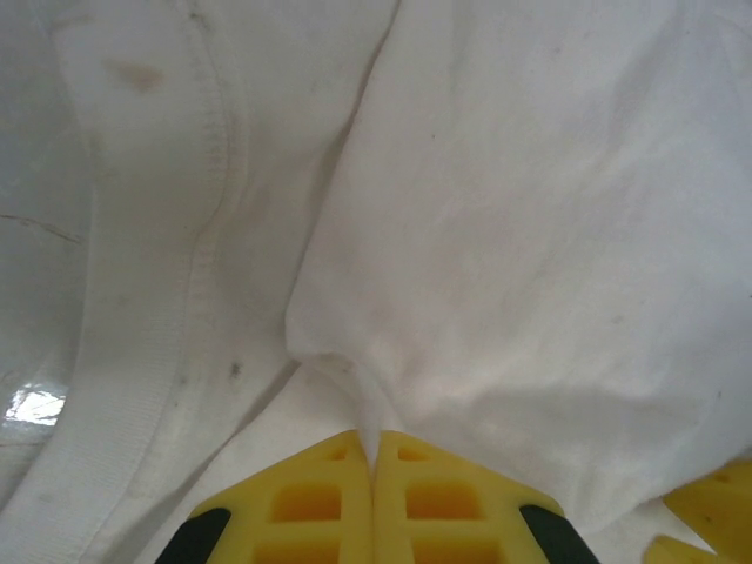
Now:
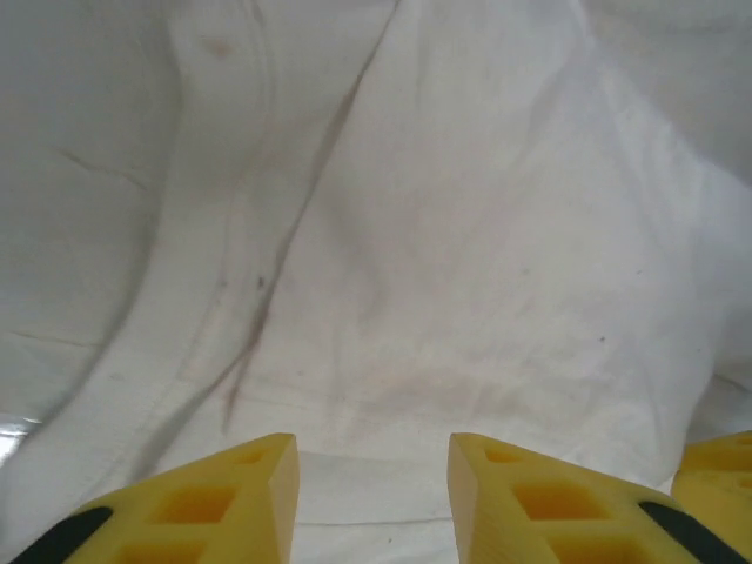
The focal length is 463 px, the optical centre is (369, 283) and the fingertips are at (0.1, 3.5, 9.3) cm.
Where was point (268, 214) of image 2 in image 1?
[244, 283]
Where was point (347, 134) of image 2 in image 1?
[350, 164]
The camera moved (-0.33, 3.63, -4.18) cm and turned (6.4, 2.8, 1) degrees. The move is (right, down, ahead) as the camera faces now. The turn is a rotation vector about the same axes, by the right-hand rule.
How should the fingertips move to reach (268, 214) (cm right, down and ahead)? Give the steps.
Same point in image 1: (244, 283)
Lens distortion: small
Without the rotation = (244, 283) rotated by (-6.4, -2.8, -1) degrees = (219, 338)
Disparity in y = 338 − 214 = 124 px
Pixels from centre = 338 − 283 = 55 px
Depth = (focal length × move down − pixels from centre × move ahead) / disparity = (463 × 3.63 − 55 × (-4.18)) / 124 = (1680.69 − (-229.9)) / 124 = 1910.59 / 124 = 15.4 cm
Right of the camera = (x − centre x) × depth / focal length = (268 − 369) × 15.4 / 463 = -3.4 cm
Down from the camera = (y − centre y) × depth / focal length = (214 − 283) × 15.4 / 463 = -2.3 cm
From the fingertips = (right, down, depth) − fingertips = (-3.4, -2.3, 15.4) − (0.1, 3.5, 9.3) = (-3.5, -5.8, 6.1) cm
Is that point where the fingertips would close? no
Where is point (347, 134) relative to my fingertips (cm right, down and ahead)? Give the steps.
Same point in image 1: (350, 164)
Lens distortion: small
Without the rotation = (350, 164) rotated by (-6.4, -2.8, -1) degrees = (326, 218)
Disparity in y = 218 − 134 = 84 px
Pixels from centre = 218 − 283 = -65 px
Depth = (focal length × move down − pixels from centre × move ahead) / disparity = (463 × 3.63 − (-65) × (-4.18)) / 84 = (1680.69 − 271.7) / 84 = 1408.99 / 84 = 16.8 cm
Right of the camera = (x − centre x) × depth / focal length = (347 − 369) × 16.8 / 463 = -0.8 cm
Down from the camera = (y − centre y) × depth / focal length = (134 − 283) × 16.8 / 463 = -5.4 cm
From the fingertips = (right, down, depth) − fingertips = (-0.8, -5.4, 16.8) − (0.1, 3.5, 9.3) = (-0.9, -8.9, 7.5) cm
Is that point where the fingertips would close? no
